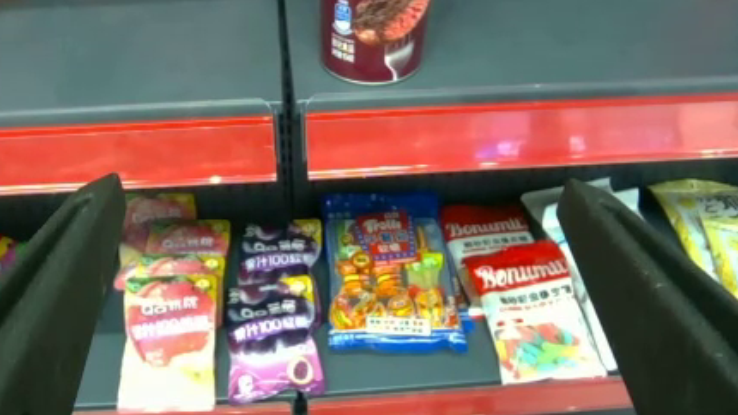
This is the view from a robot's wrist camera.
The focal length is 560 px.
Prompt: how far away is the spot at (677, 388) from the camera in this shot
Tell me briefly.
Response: Close to 9.5 cm.

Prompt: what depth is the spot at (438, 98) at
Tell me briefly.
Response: About 34.3 cm from the camera.

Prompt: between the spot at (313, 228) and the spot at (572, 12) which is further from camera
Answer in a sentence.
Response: The spot at (313, 228) is the farther one.

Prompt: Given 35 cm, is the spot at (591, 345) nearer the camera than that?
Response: no

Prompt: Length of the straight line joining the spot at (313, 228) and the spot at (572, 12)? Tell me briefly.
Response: Around 43.1 cm, point to point.

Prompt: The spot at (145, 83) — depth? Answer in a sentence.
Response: The camera is 34.1 cm from the spot at (145, 83).

